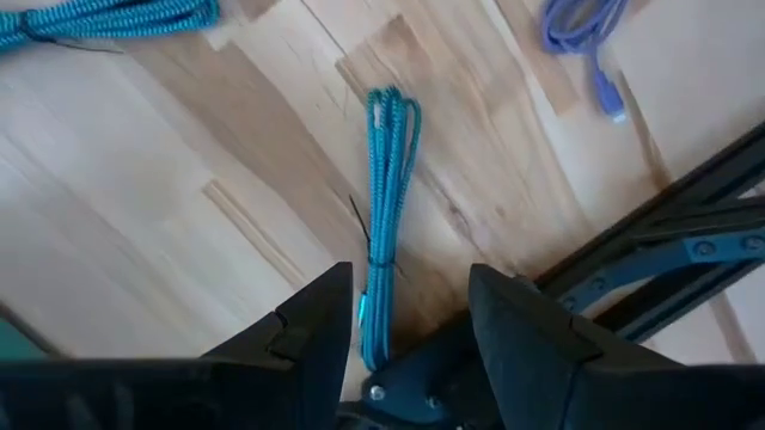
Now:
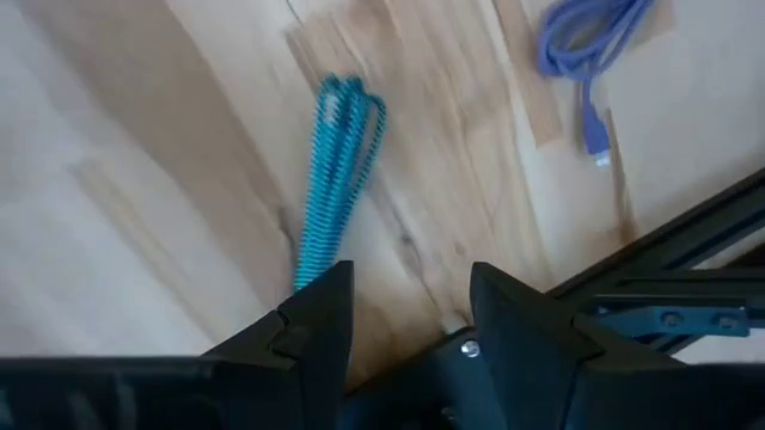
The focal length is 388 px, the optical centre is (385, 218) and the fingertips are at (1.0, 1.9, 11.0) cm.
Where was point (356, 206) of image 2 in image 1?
[409, 188]
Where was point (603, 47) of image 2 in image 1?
[601, 20]
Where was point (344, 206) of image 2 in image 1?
[399, 189]
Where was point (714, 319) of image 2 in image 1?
[742, 243]
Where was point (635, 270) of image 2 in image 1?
[671, 210]
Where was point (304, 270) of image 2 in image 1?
[374, 247]
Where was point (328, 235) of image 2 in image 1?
[388, 217]
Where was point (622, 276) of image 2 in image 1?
[659, 217]
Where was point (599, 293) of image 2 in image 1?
[637, 234]
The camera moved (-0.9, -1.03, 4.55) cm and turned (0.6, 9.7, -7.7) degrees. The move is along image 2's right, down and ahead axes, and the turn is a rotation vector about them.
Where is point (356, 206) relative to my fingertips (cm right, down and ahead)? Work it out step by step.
Match in image 1: (409, 188)
Lens distortion: small
Corrected for the turn = (409, 188) rotated by (-0.6, -9.7, 7.7) degrees = (347, 191)
Disparity in y = 191 − 206 = -15 px
Pixels from centre = 191 − 218 = -27 px
Depth = (focal length × move down − pixels from centre × move ahead) / disparity = (388 × (-1.03) − (-27) × 4.55) / (-15) = (-399.64 − (-122.85)) / (-15) = -276.79 / (-15) = 18.5 cm
Right of the camera = (x − centre x) × depth / focal length = (356 − 385) × 18.5 / 388 = -1.4 cm
Down from the camera = (y − centre y) × depth / focal length = (206 − 218) × 18.5 / 388 = -0.6 cm
From the fingertips = (right, down, depth) − fingertips = (-1.4, -0.6, 18.5) − (1.0, 1.9, 11.0) = (-2.4, -2.5, 7.5) cm
If I closed now, would that point be between the fingertips? no
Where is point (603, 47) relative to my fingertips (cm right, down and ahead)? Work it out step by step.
Match in image 1: (601, 20)
Lens distortion: small
Corrected for the turn = (601, 20) rotated by (-0.6, -9.7, 7.7) degrees = (543, 64)
Disparity in x = 543 − 603 = -60 px
Pixels from centre = 543 − 385 = 158 px
Depth = (focal length × move right − pixels from centre × move ahead) / disparity = (388 × (-0.9) − 158 × 4.55) / (-60) = (-349.2 − 718.9) / (-60) = -1068.1 / (-60) = 17.8 cm
Right of the camera ≈ 10.1 cm
Down from the camera ≈ -8.0 cm
From the fingertips = (right, down, depth) − fingertips = (10.1, -8.0, 17.8) − (1.0, 1.9, 11.0) = (9.1, -9.9, 6.8) cm
If I closed now, would that point be between the fingertips? no
